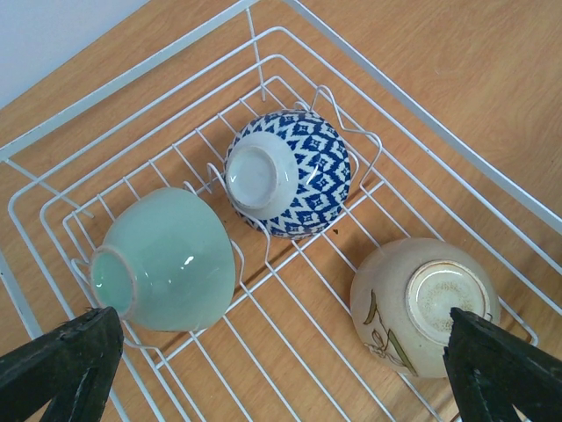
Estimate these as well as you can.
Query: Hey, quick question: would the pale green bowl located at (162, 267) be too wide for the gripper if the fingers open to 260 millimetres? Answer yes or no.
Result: No
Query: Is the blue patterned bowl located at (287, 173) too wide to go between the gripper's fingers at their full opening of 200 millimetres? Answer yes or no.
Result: No
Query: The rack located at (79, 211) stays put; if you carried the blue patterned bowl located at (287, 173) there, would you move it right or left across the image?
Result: Left
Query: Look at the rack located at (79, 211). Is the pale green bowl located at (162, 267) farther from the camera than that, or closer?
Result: Closer
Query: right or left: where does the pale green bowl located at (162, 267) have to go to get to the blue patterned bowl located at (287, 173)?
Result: Right
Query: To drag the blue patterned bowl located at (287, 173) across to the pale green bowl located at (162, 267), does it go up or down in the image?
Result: Down
